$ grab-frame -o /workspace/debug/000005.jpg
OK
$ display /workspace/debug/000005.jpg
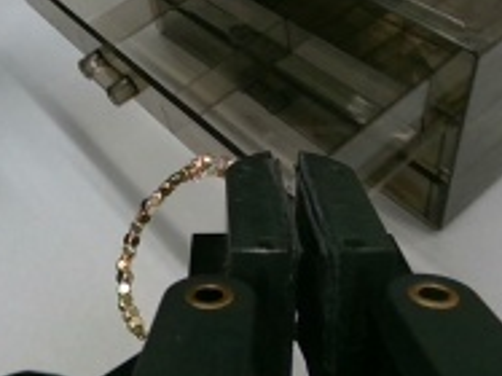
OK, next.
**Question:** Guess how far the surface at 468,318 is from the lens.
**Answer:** Approx. 2.6 inches.

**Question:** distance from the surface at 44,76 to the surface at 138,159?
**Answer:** Approx. 4.5 inches.

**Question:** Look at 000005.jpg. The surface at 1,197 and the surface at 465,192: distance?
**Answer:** Approx. 9.6 inches.

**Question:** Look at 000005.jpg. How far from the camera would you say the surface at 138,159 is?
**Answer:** Approx. 13.0 inches.

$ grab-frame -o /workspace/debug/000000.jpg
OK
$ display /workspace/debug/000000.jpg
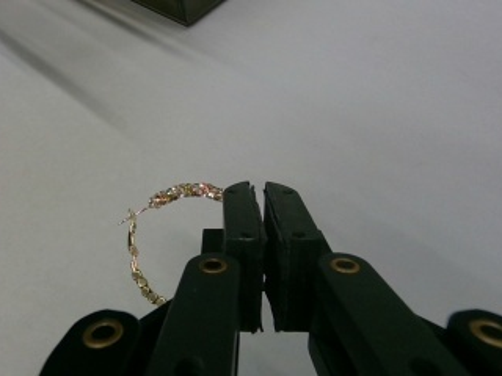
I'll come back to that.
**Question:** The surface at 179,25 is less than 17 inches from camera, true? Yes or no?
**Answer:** Yes.

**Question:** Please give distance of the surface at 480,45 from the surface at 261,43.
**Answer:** Approx. 5.4 inches.

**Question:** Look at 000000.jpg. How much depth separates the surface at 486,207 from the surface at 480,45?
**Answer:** Approx. 2.3 inches.

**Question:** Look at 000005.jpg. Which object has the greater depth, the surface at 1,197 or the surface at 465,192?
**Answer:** The surface at 1,197.

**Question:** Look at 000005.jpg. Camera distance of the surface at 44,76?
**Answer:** Approx. 15.4 inches.

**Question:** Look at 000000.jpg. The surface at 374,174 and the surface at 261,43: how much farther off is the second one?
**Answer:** Approx. 2.3 inches.

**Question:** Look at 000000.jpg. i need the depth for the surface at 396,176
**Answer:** Approx. 6.9 inches.

